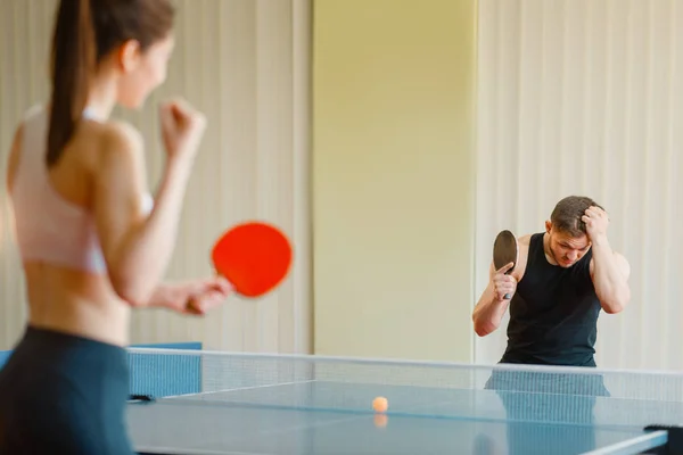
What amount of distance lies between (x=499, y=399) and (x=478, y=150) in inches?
108

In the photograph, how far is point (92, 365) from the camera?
1.65m

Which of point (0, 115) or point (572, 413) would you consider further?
point (0, 115)

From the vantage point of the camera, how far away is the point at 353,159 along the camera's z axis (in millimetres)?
6719

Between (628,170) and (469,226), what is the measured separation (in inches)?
35.5

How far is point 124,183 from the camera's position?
5.25 feet

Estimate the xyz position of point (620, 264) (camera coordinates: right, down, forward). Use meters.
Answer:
(1.09, 0.14, 4.64)

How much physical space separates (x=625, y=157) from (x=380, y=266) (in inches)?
59.0

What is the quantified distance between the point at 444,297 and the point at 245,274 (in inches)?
180

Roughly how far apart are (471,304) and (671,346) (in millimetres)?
1071

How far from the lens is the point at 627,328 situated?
20.0 feet

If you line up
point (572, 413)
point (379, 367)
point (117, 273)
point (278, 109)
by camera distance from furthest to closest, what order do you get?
point (278, 109)
point (379, 367)
point (572, 413)
point (117, 273)

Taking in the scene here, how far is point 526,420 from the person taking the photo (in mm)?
3404

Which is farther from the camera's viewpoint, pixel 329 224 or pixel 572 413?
pixel 329 224

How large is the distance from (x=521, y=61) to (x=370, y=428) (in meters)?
3.46

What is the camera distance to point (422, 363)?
3965 mm

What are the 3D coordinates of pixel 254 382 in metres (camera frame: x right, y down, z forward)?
(-0.35, 0.63, 4.79)

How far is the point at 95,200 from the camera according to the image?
63.7 inches

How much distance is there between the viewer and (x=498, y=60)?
20.9ft

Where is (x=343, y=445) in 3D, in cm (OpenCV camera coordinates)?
(0, 54, 295)

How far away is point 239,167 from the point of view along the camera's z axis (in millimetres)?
7137

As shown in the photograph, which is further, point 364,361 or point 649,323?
point 649,323

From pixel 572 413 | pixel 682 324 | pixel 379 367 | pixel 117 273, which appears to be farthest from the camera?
pixel 682 324
